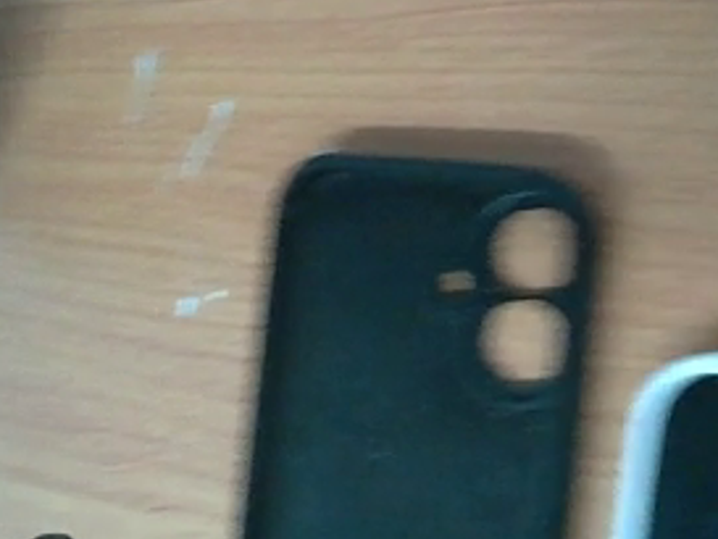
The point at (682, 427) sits 165mm from the camera.
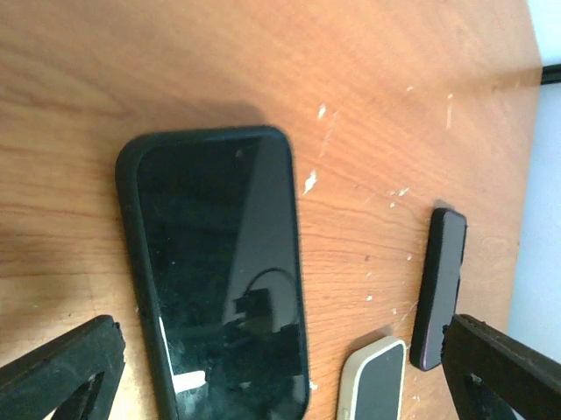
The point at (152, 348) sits 117mm from the camera.
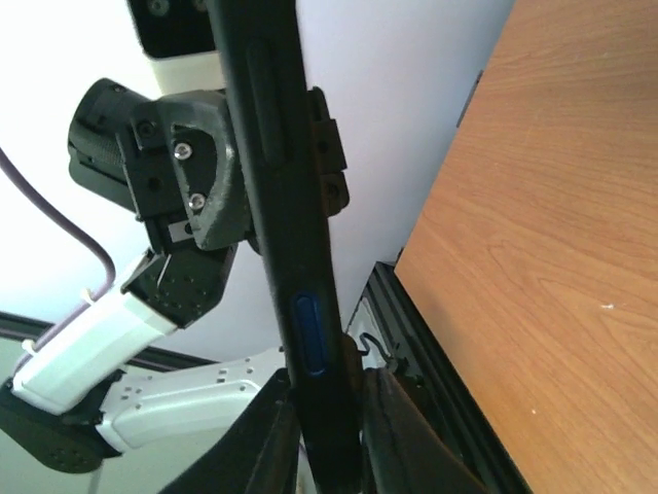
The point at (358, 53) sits 582mm from the camera.
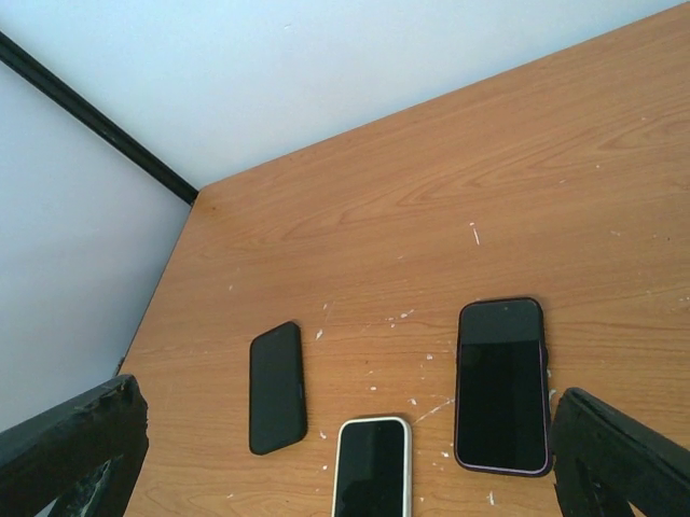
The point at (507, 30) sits 551mm from the camera.
